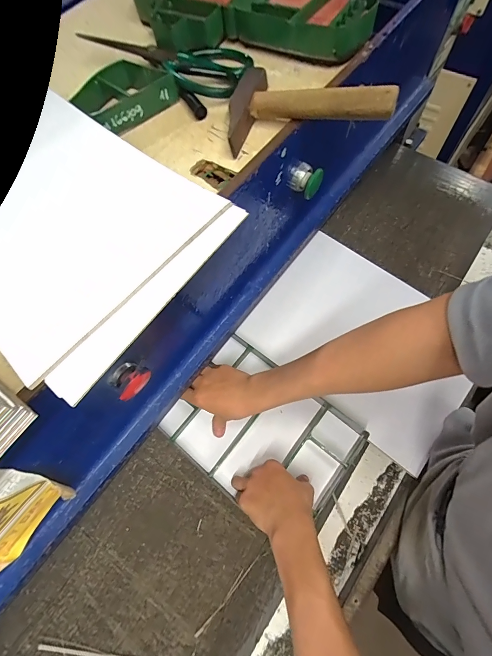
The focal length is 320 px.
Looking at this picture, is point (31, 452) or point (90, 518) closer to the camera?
point (31, 452)

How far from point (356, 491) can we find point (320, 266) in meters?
0.416

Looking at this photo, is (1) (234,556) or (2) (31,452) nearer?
(2) (31,452)

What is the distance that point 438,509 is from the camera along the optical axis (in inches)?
15.64

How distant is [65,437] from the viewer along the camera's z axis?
32.1 cm

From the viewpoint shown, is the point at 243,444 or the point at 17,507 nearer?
the point at 17,507

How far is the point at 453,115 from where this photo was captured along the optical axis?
1.285 m

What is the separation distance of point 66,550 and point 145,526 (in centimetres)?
12.3

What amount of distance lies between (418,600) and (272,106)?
61.3 cm

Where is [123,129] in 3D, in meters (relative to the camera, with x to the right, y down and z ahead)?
(-0.138, -0.223, 0.360)

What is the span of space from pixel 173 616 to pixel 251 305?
0.458 meters

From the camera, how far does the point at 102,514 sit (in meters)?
0.504

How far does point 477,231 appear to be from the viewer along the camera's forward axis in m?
0.667

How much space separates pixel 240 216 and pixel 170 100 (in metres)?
0.223

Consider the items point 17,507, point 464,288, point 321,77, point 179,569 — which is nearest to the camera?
point 464,288

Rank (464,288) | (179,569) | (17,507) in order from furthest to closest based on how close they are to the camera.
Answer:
(179,569) > (17,507) > (464,288)

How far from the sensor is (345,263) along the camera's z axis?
647mm

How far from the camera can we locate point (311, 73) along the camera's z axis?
0.383m

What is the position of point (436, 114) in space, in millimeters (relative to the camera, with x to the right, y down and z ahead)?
(751, -842, 1261)

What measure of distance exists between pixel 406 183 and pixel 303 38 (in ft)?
1.555

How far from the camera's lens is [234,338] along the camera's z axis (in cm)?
58.4

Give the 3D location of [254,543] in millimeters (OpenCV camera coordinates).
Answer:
(13, 322, 477)

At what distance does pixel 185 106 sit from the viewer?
1.228ft
